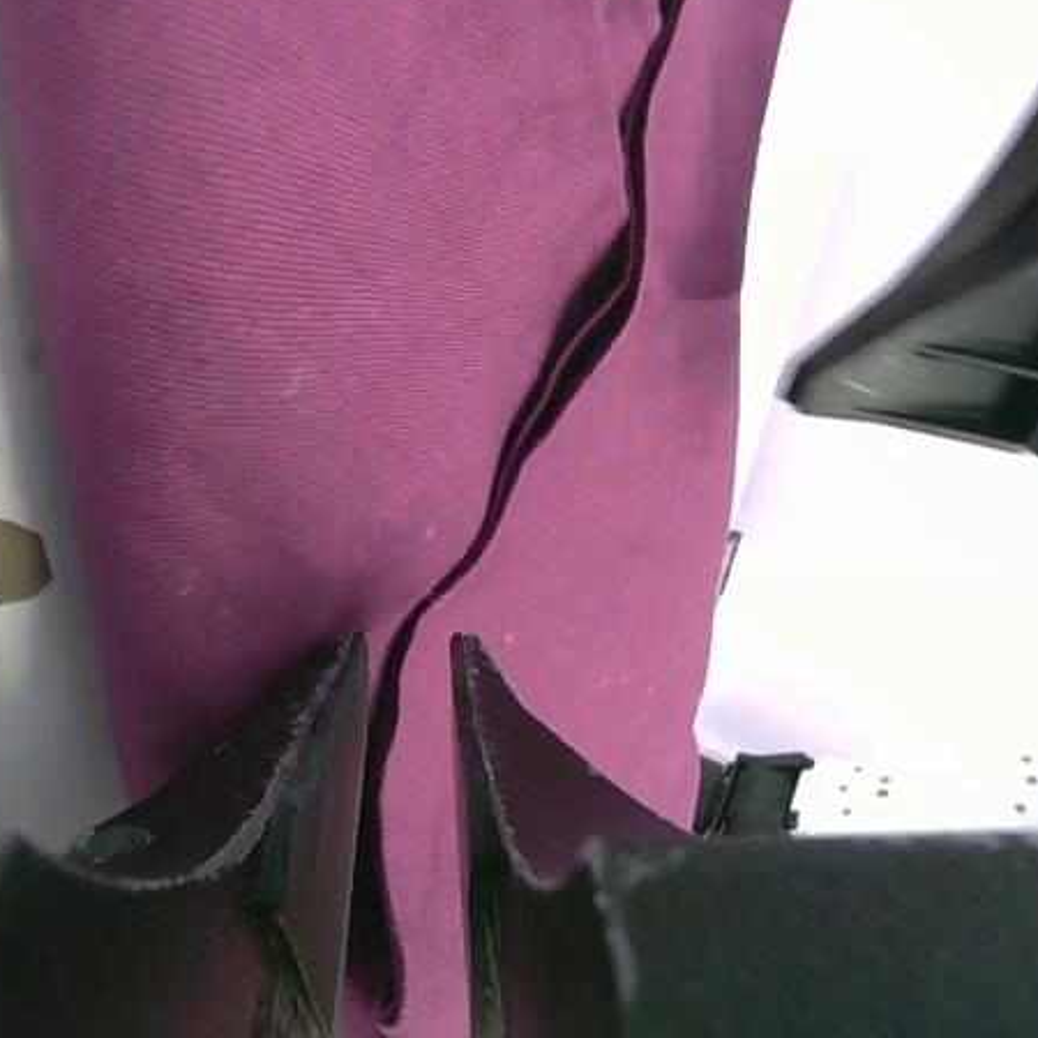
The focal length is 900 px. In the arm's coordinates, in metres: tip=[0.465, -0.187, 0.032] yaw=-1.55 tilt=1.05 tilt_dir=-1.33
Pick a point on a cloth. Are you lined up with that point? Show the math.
Cloth: at (386, 201)
Going straight down, the gripper lands at: (374, 624)
Gap right in the picture ≈ 0.006 m
Gap up in the picture ≈ 0.070 m
Picture right, in the arm's axes = (cos(yaw), sin(yaw)) = (cos(-1.55), sin(-1.55)) = (0.021, -1.000)
Picture up, in the arm's axes = (-sin(yaw), cos(yaw)) = (1.000, 0.021)
Move = gap right × picture right + gap up × picture up = 0.006 × (0.021, -1.000) + 0.070 × (1.000, 0.021) = (0.070, -0.005) m
Target = tip + move = (0.465, -0.187) + (0.070, -0.005) = (0.535, -0.192) m
Length of the move = √(0.070² + (-0.005)²) = 0.070 m
Lined up (within 0.02 m)? 0.070 ≥ 0.02, so no
